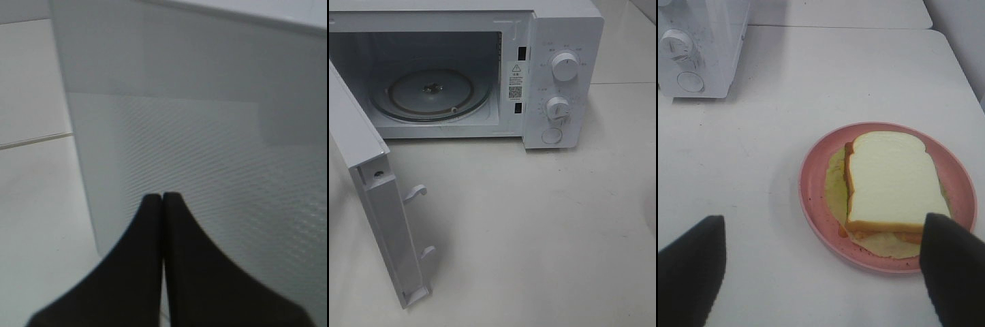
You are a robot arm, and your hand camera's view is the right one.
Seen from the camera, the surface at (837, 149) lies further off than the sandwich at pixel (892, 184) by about 7.1 cm.
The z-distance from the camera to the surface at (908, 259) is 36.4 cm.
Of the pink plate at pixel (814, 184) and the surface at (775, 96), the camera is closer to the pink plate at pixel (814, 184).
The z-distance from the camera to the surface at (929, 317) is 33.7 cm.
